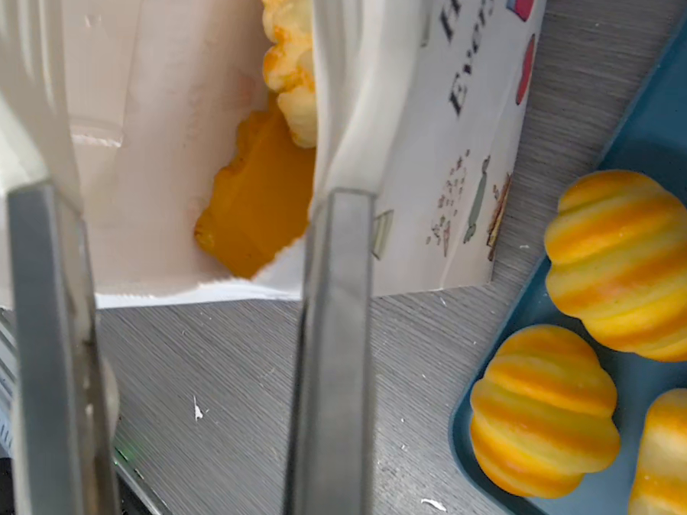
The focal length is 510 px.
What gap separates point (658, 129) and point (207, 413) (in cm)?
36.5

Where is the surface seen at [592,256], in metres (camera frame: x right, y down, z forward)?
(0.116, 0.000, 0.295)

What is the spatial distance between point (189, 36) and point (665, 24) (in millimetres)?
257

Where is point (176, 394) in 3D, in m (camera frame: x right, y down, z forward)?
(-0.159, 0.123, 0.462)

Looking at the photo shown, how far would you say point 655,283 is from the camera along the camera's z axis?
0.926 ft

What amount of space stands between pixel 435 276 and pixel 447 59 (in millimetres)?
93

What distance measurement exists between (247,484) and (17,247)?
1.361 feet

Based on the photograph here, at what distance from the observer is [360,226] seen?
2.80 inches

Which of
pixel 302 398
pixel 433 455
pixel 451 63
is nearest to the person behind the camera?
pixel 302 398

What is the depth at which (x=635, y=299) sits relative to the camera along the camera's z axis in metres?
0.29

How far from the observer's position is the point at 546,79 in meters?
0.35

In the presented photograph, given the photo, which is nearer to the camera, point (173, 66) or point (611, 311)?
point (173, 66)

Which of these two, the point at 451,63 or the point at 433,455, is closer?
the point at 451,63

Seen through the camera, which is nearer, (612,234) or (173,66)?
(173,66)

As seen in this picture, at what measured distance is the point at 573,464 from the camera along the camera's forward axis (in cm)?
30.6

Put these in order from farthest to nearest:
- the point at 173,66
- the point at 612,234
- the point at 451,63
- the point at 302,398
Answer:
1. the point at 612,234
2. the point at 173,66
3. the point at 451,63
4. the point at 302,398

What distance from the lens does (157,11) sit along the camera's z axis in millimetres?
209

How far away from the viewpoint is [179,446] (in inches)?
18.13

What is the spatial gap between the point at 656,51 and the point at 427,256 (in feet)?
0.64

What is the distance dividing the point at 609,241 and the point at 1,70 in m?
0.28

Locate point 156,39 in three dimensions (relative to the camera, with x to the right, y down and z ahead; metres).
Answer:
(-0.082, -0.090, 0.213)

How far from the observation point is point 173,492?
464 mm

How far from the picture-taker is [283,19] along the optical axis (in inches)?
9.58
